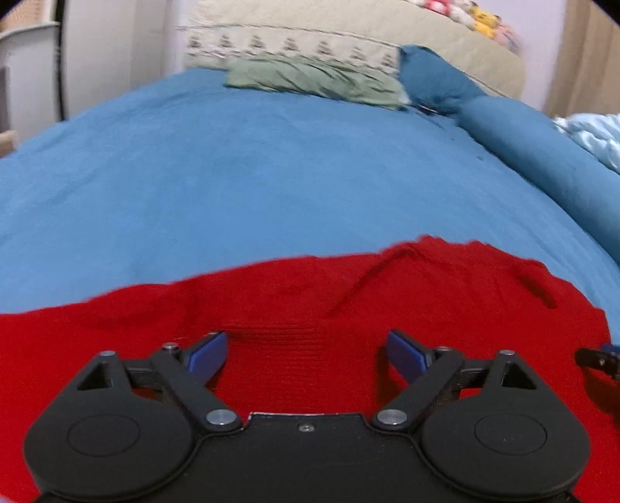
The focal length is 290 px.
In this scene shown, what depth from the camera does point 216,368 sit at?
12.4 cm

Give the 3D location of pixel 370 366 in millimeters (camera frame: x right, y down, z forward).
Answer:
(34, 52, 147)

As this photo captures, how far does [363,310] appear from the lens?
0.180 m

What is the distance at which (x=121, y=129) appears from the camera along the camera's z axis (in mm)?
378

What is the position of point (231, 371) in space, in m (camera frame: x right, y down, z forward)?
(-0.037, 0.050, 0.133)

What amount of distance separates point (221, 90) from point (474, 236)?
82.0cm

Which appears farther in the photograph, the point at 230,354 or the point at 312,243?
the point at 312,243

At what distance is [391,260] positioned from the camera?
222 millimetres

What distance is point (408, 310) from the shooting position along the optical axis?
7.29 inches

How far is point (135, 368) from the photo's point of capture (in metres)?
0.084

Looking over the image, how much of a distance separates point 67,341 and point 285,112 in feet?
1.958

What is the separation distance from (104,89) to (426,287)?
46.56 inches

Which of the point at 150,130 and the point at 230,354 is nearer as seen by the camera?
the point at 230,354

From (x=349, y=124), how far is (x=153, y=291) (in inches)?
22.09

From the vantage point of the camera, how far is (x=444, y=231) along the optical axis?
28.4 cm

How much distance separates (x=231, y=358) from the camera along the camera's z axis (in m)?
0.139

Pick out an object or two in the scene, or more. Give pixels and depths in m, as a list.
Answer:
- patterned beige quilt (348, 35): 0.997 m
- folded green cloth (310, 79): 0.824 m
- blue bolster (543, 154): 0.506 m
- blue bed sheet (232, 174): 0.295 m
- red knit garment (310, 302): 0.175 m

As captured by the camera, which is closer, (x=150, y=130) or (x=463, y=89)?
(x=150, y=130)
